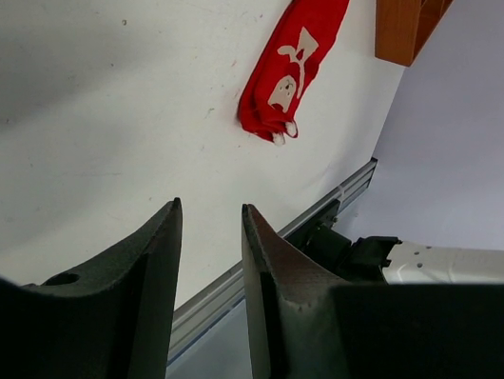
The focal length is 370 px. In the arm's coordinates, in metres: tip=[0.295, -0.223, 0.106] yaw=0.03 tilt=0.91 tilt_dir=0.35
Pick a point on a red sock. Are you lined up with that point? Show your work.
Red sock: at (304, 35)
Spot straight below the gripper: (77, 130)
Error right in the picture ≈ 0.209 m
Error up in the picture ≈ 0.006 m
Picture right, in the arm's axes = (cos(yaw), sin(yaw)) = (cos(0.03), sin(0.03)) = (1.000, 0.030)
Picture up, in the arm's axes = (-sin(yaw), cos(yaw)) = (-0.030, 1.000)
Move = error right * picture right + error up * picture up = 0.209 * (1.000, 0.030) + 0.006 * (-0.030, 1.000) = (0.209, 0.012) m
New position = tip + move = (0.295, -0.223) + (0.209, 0.012) = (0.504, -0.211) m
Length of the move = sqrt(0.209^2 + 0.012^2) = 0.209 m
Lined up (within 0.02 m)? 0.209 >= 0.02, so no
